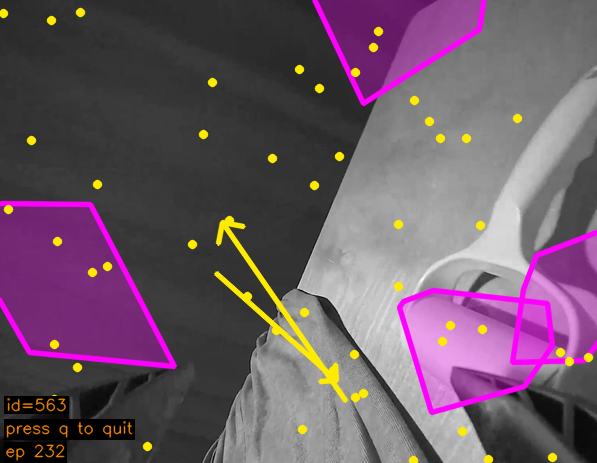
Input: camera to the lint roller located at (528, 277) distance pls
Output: 15.4 centimeters
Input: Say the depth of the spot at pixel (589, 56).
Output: 20.9 centimeters
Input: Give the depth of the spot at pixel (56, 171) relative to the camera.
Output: 105.1 centimeters
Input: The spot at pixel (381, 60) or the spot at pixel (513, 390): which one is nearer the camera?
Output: the spot at pixel (513, 390)
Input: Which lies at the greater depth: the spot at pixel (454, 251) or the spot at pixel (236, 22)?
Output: the spot at pixel (236, 22)
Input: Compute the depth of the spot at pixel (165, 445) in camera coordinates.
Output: 128.4 centimeters
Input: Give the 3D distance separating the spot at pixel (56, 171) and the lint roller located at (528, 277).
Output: 119.8 centimeters
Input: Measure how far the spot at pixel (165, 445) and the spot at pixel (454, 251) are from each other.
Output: 138.2 centimeters
